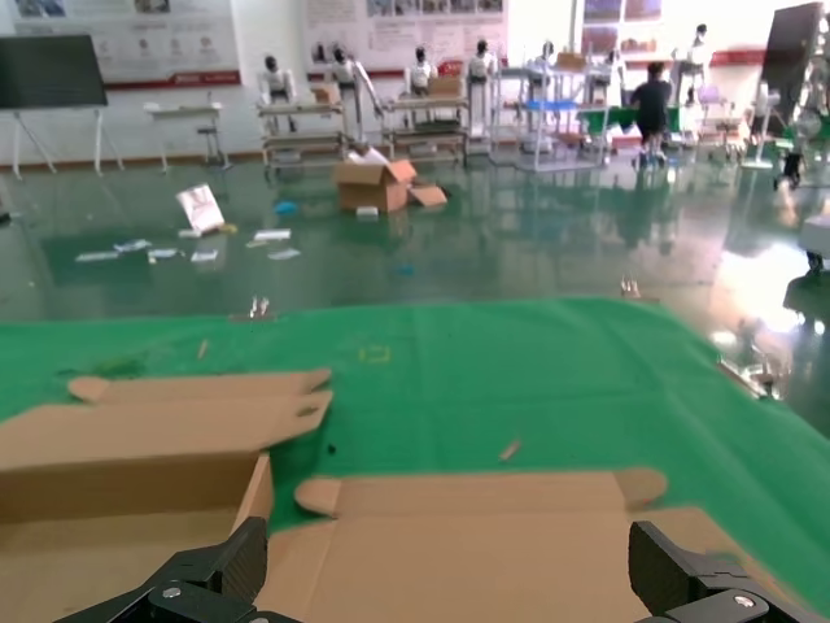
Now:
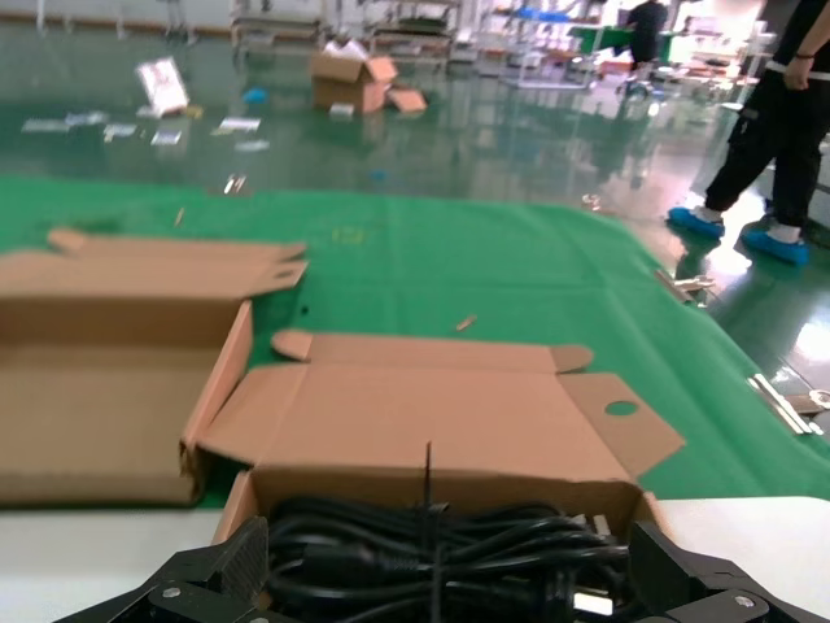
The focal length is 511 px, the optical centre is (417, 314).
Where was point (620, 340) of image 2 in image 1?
[694, 456]
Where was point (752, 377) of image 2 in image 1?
out of view
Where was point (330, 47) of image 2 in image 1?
[352, 156]
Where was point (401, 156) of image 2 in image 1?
[427, 249]
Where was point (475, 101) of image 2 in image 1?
[494, 189]
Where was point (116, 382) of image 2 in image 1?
[121, 562]
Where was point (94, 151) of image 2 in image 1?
[138, 273]
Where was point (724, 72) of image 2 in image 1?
[736, 134]
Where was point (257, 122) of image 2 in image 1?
[288, 232]
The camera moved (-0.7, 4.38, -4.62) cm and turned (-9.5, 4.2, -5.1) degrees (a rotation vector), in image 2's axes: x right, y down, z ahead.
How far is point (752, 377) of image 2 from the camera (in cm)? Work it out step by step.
Same point in image 1: out of view, so can't triangulate
Depth by eye ≈ 51.0 cm
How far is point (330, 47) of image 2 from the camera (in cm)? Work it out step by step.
Same point in image 1: (352, 156)
Lens distortion: small
Without the rotation = (352, 156) rotated by (9.5, -4.2, 5.1) degrees = (327, 47)
Parallax in x = 327 - 330 = -3 px, too small to triangulate
Depth by eye ≈ 406.7 cm
